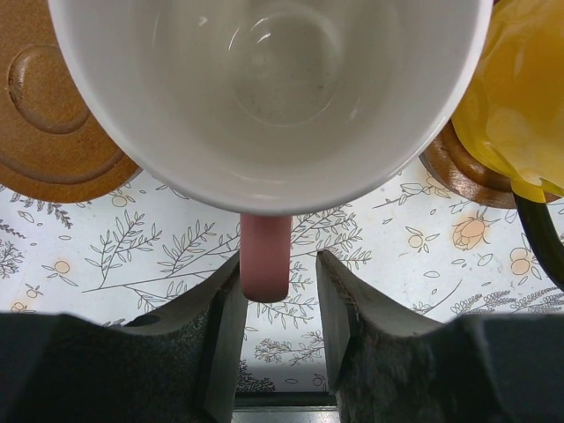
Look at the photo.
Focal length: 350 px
How far ahead of your fingertips is the darker brown coaster at (459, 171), counting only the way the gripper faces?
roughly 1.8in
How far should I advance the hand so its fingertips are level with the pink mug at (269, 87)?
roughly 2.2in
Is the darker brown coaster at (459, 171) left or right of the robot hand?
right
